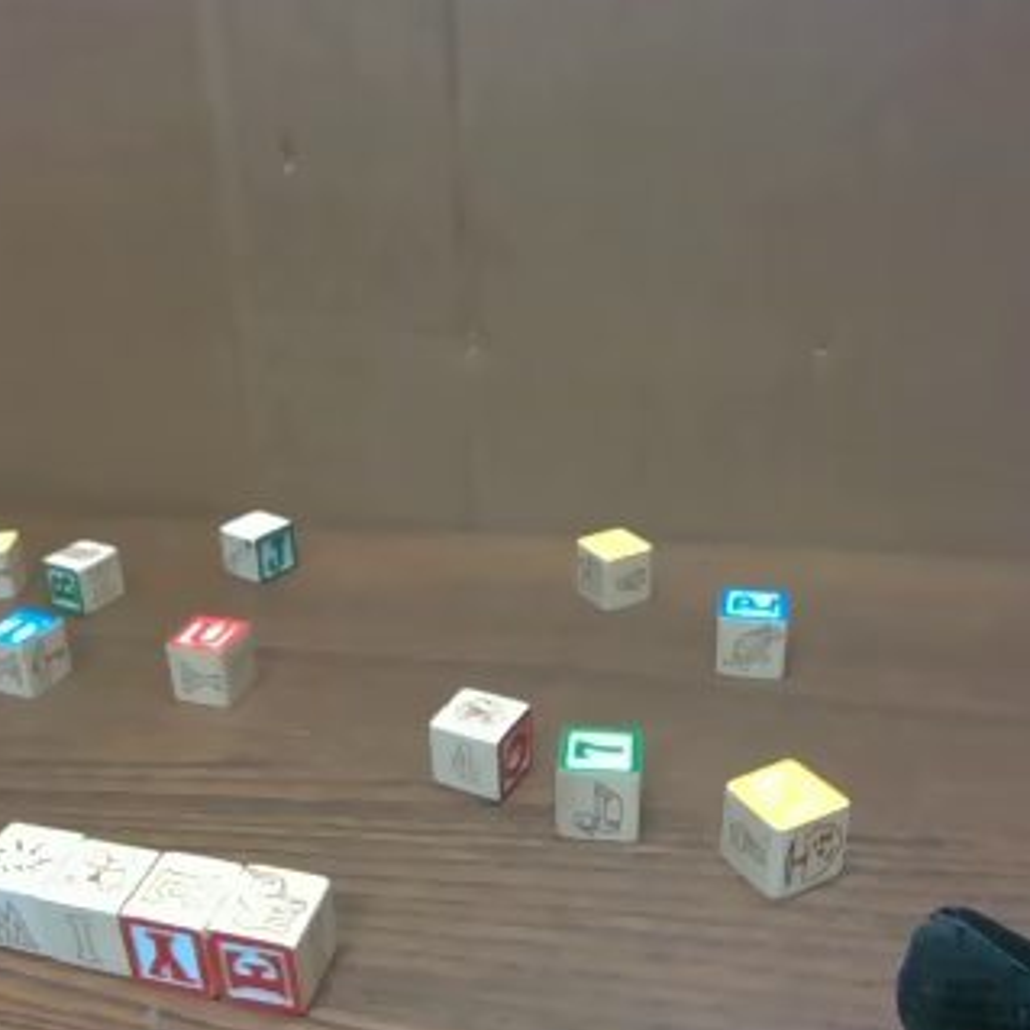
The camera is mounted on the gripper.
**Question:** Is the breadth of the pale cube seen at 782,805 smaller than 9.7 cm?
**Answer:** Yes.

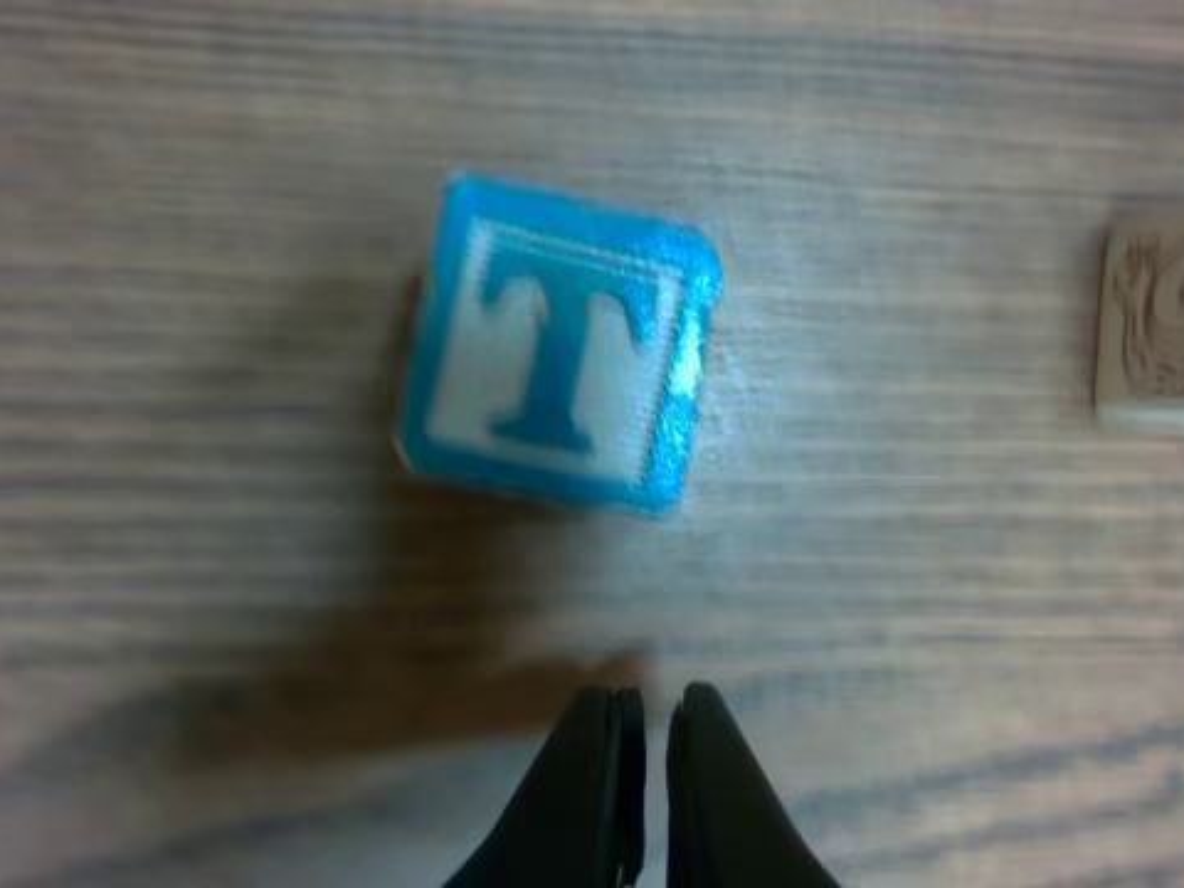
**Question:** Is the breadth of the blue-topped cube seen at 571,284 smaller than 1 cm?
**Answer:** No.

